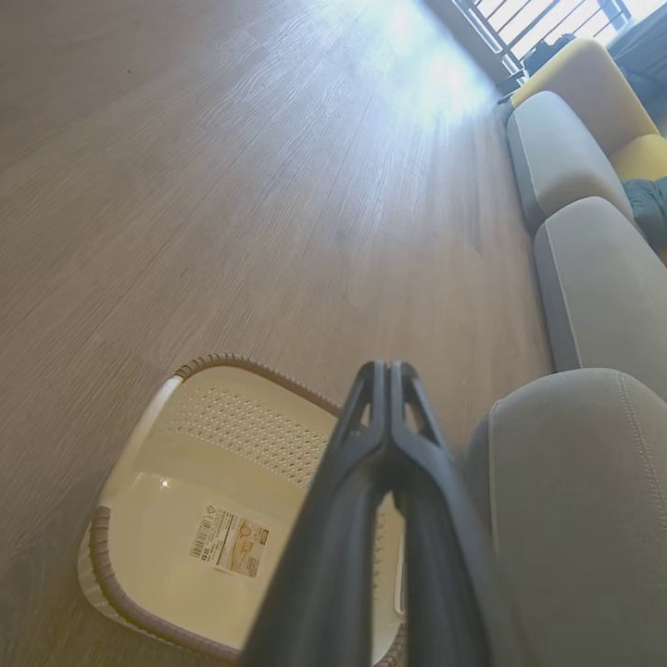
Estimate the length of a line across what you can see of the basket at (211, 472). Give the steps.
Physical span ≈ 22.3 cm
Edge pixels: (146, 632), (257, 363)
Span in the image = sqrt((257 - 146)^2 + (632 - 363)^2) = 291 px
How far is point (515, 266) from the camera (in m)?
1.584
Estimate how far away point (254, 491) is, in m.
0.526
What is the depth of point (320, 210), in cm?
93.3
